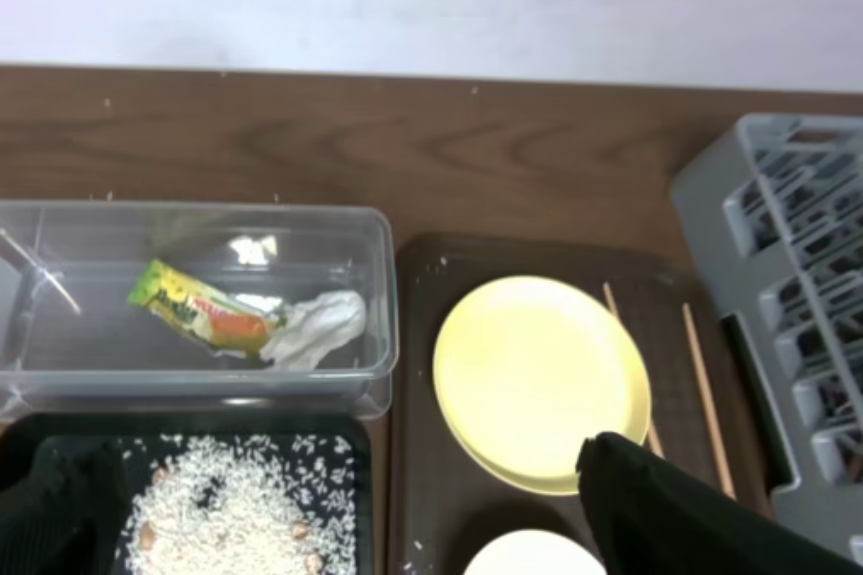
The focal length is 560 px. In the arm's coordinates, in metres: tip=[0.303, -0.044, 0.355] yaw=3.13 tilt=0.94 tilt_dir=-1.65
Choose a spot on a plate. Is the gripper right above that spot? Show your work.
Plate: at (540, 378)
Going straight down, the gripper lands at: (300, 533)
Gap right in the picture ~ 0.201 m
Gap up in the picture ~ 0.124 m
Picture right, in the arm's axes = (cos(yaw), sin(yaw)) = (cos(3.13), sin(3.13)) = (-1.000, 0.012)
Picture up, in the arm's axes = (-sin(yaw), cos(yaw)) = (-0.012, -1.000)
Move = gap right * picture right + gap up * picture up = 0.201 * (-1.000, 0.012) + 0.124 * (-0.012, -1.000) = (-0.202, -0.122) m
Target = tip + move = (0.303, -0.044) + (-0.202, -0.122) = (0.101, -0.166) m
Distance to move = sqrt((-0.202)**2 + (-0.122)**2) = 0.236 m
Lined up (within 0.02 m)? 0.236 >= 0.02, so no
